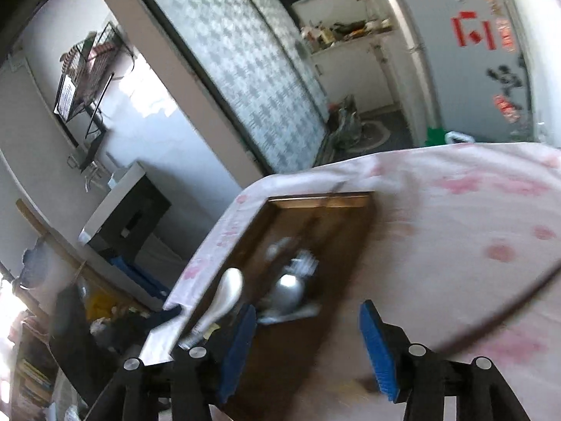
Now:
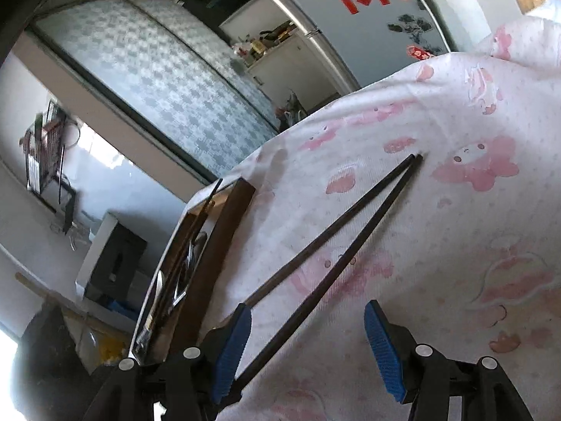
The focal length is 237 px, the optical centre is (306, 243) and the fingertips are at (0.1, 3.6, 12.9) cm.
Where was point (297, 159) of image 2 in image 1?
[436, 196]
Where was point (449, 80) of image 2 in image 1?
out of view
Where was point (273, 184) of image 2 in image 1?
[413, 215]
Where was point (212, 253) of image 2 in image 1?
[335, 273]
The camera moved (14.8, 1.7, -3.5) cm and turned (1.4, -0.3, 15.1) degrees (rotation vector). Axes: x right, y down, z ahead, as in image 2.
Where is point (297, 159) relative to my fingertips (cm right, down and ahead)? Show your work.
Match in image 1: (436, 196)
Lens distortion: too large to triangulate
Depth: about 28.0 cm
Right of the camera: about -1.1 cm
Down from the camera: about -10.4 cm
From the fingertips = (right, down, depth) - fingertips = (-1.1, -10.4, 28.0) - (0.1, 3.6, 12.9) = (-1.2, -14.0, 15.1) cm
Between the fingers? no
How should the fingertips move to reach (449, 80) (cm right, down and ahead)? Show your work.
Match in image 1: out of view, so can't triangulate
Depth: about 17.1 cm
Right of the camera: about 15.1 cm
Down from the camera: about -17.3 cm
From the fingertips = (right, down, depth) - fingertips = (15.1, -17.3, 17.1) - (0.1, 3.6, 12.9) = (15.0, -20.9, 4.2) cm
Between the fingers? no
